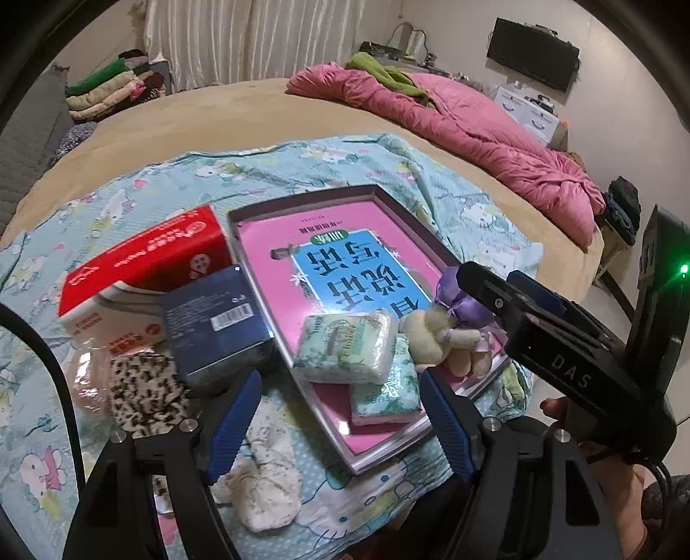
The z-distance from the camera to the tan bed at (181, 124) is 57.0 cm.
The distance between the camera and the pink quilt at (465, 124) comes out to 63.9 cm.
Looking through the camera, the teal sheet at (276, 172) is about 41.8 cm away.
The camera is separated from point (452, 95) by 73.2 cm.
